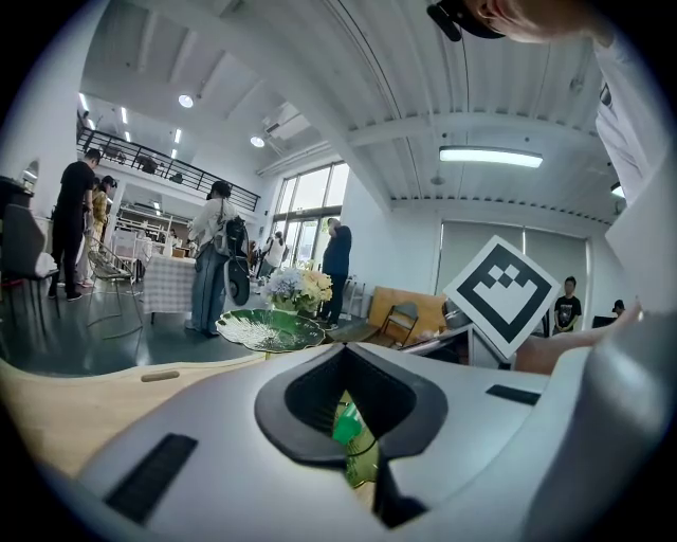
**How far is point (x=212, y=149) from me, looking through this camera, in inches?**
roughly 142.2 inches

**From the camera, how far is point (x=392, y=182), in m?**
roughly 2.640 metres

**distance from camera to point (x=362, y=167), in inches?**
roughly 80.0 inches

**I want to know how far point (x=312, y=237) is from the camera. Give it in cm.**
roughly 447.9 centimetres

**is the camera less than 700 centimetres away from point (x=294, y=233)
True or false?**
true

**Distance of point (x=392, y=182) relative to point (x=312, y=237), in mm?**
roughly 2634 millimetres

